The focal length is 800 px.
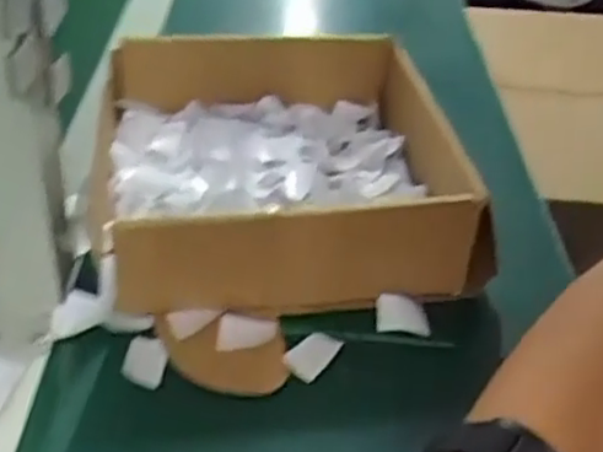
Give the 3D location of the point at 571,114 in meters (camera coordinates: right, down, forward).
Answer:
(0.278, -0.115, 0.831)

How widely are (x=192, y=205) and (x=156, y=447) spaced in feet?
0.47

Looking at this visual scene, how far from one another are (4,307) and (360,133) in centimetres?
27.5

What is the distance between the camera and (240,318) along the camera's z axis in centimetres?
44.2

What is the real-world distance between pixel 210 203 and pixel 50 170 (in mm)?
100

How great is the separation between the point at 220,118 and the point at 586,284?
0.889 ft

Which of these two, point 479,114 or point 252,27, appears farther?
point 252,27

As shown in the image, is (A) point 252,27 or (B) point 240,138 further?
(A) point 252,27

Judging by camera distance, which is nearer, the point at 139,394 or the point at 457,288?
the point at 139,394

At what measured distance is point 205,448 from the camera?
15.23 inches

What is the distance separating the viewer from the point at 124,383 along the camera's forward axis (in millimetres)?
406

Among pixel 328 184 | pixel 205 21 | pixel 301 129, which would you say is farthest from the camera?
pixel 205 21

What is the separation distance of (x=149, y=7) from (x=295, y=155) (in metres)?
0.83

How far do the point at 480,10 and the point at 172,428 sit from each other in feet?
2.33

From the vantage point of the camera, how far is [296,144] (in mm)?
549

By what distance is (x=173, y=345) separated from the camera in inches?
16.82

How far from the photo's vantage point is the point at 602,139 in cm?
83.9

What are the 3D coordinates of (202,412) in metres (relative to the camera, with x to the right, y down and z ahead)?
(-0.050, 0.092, 0.405)

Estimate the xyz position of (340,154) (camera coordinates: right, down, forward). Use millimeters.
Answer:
(28, -51, 568)

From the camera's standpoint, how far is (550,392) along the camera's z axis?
0.38 metres

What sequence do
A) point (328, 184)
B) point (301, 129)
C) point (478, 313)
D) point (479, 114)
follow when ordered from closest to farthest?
point (478, 313) < point (328, 184) < point (301, 129) < point (479, 114)

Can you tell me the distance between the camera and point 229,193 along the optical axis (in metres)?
0.48

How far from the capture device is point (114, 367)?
409 millimetres
